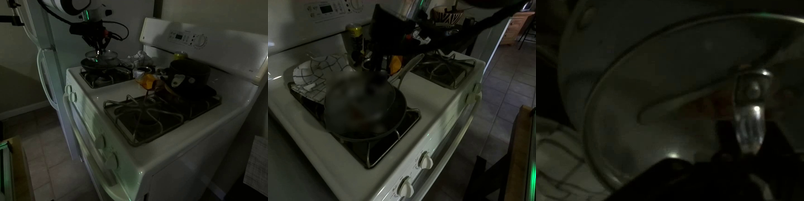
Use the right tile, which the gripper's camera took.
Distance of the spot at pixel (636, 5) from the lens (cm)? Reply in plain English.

Relative to the camera, the spot at pixel (636, 5) sits at a depth of 18.3 cm.

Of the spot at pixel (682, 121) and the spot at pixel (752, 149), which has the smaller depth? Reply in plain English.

The nearer to the camera, of the spot at pixel (682, 121) and the spot at pixel (752, 149), is the spot at pixel (752, 149).

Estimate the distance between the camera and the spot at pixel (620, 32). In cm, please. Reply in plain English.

Seen from the camera, the spot at pixel (620, 32) lies at a depth of 19.2 cm.

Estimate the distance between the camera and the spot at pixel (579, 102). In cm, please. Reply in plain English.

The distance between the lens and the spot at pixel (579, 102) is 20.9 cm.

